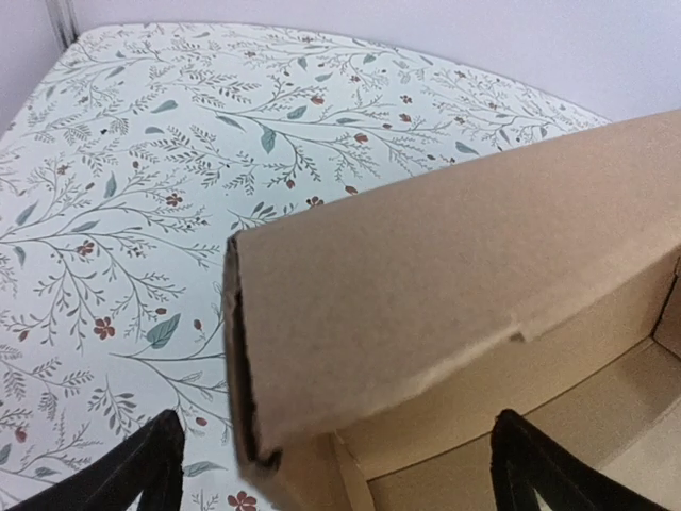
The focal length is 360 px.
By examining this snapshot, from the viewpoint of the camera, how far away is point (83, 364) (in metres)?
0.22

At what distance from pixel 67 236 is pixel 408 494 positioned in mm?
330

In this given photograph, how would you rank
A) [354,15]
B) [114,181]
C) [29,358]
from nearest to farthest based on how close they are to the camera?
[29,358] → [114,181] → [354,15]

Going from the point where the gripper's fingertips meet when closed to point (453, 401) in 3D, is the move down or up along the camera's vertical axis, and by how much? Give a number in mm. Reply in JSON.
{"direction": "down", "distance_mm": 23}

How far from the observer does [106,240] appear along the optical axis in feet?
0.88

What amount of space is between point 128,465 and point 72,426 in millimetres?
212

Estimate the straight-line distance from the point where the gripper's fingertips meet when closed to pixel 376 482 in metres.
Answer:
0.13

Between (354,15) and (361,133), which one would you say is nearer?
(361,133)

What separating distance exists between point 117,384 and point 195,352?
2.58 inches

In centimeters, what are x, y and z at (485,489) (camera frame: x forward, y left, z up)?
(16.7, -8.6, -13.8)

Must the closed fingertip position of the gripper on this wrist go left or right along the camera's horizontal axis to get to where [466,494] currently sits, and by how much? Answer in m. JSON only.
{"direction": "right", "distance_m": 0.074}

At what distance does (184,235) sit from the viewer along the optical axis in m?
0.28

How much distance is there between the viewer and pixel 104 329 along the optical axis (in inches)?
9.22

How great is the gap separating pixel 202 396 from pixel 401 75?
1.483 ft

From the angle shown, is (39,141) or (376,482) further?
(39,141)

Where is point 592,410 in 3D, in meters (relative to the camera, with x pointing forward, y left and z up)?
(0.184, -0.169, -0.106)

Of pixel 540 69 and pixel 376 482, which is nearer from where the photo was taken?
pixel 376 482

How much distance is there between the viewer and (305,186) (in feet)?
1.09

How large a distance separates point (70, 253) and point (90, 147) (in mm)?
126

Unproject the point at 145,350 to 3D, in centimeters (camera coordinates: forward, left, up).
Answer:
(23.5, 14.1, -7.4)

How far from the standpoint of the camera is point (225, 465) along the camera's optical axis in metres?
0.21

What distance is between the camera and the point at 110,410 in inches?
8.17

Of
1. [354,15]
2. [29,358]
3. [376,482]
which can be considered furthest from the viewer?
[354,15]

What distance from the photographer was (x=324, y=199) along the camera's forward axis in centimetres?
32.9

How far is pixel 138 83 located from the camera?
365mm

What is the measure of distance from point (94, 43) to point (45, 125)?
18.5cm

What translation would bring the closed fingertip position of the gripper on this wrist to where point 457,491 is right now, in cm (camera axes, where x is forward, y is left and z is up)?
(7.8, -6.9, -8.7)
